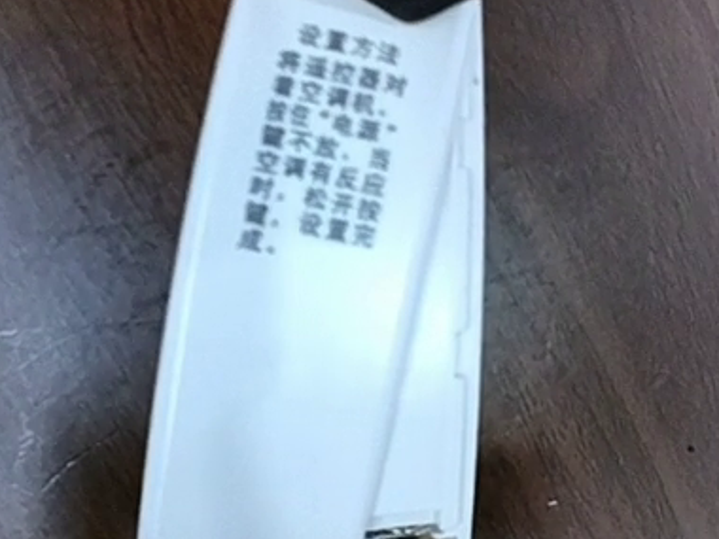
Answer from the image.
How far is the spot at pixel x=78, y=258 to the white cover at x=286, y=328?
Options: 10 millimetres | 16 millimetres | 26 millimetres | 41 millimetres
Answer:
41 millimetres
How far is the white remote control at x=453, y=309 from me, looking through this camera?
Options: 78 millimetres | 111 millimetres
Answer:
78 millimetres
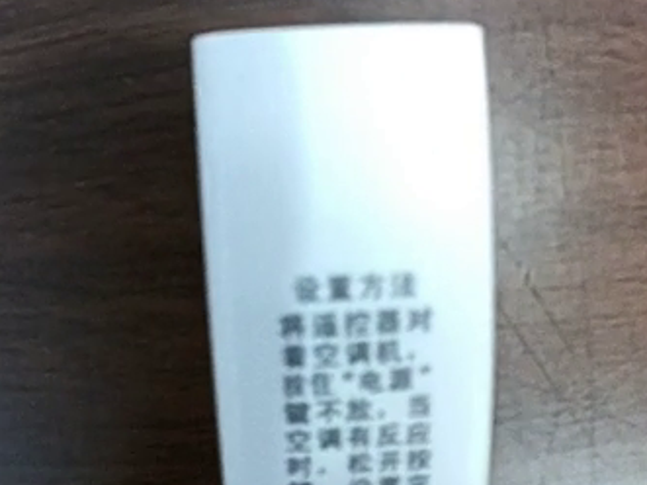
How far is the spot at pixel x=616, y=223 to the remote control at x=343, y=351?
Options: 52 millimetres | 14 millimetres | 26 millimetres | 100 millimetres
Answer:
52 millimetres
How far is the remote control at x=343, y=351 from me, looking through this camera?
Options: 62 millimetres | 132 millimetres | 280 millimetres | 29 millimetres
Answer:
62 millimetres
